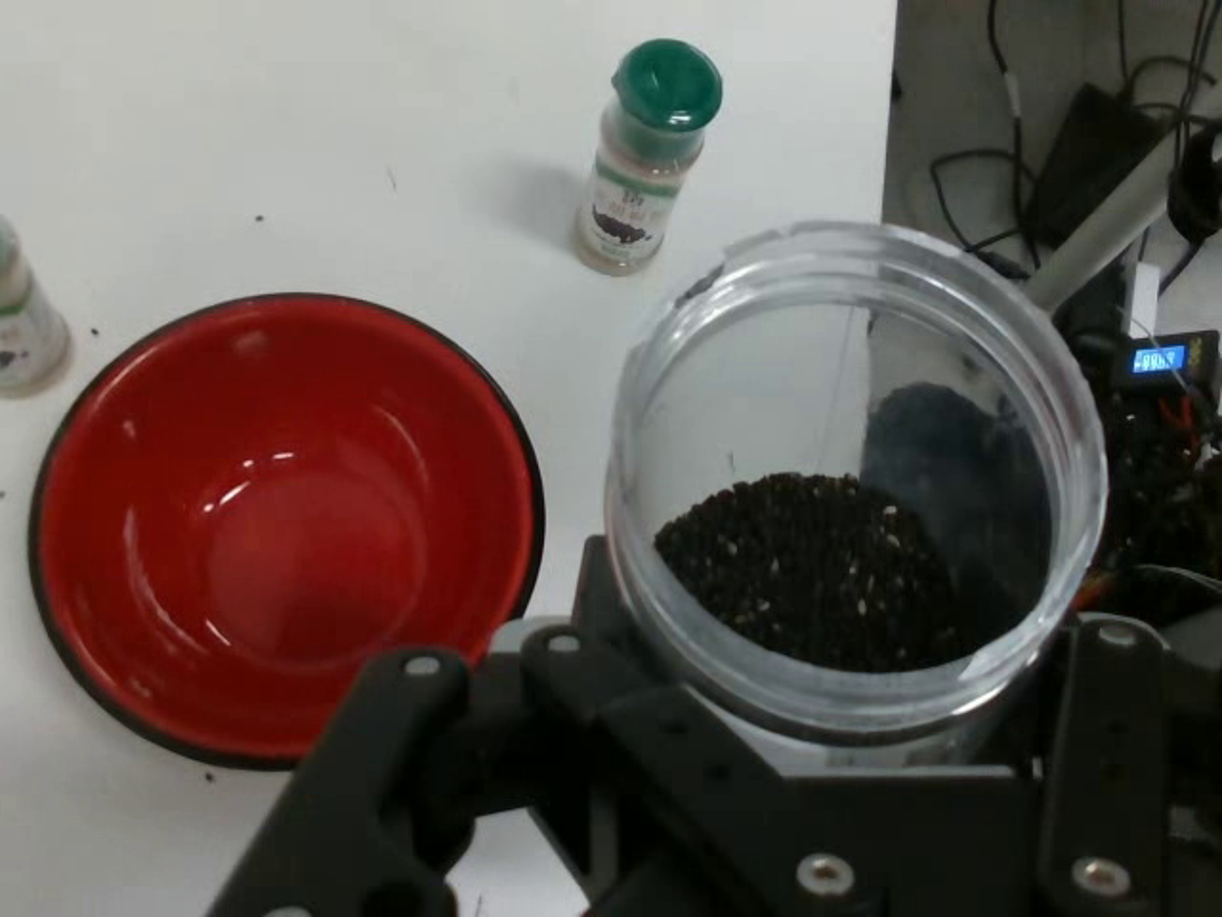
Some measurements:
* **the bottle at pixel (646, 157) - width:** 3 centimeters
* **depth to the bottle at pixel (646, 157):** 41 centimeters
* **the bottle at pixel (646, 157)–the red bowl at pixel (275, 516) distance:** 18 centimeters
